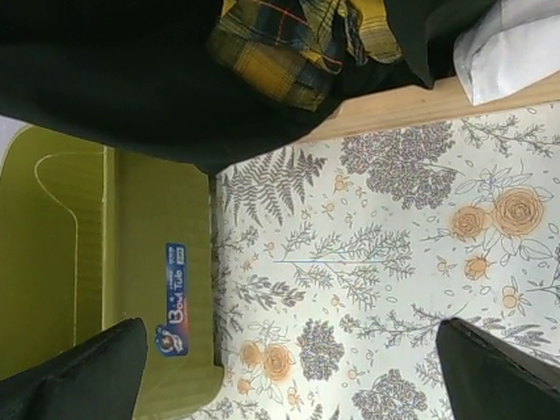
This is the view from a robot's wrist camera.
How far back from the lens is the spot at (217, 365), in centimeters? 60.2 centimetres
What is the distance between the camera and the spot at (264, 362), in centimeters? 55.5 centimetres
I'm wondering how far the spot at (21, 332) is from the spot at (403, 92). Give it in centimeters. 55.6 centimetres
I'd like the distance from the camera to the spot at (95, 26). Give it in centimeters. 37.3 centimetres
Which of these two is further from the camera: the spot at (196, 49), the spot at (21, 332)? the spot at (21, 332)
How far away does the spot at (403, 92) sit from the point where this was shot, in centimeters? 43.2 centimetres
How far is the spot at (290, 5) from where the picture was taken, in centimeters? 43.6 centimetres
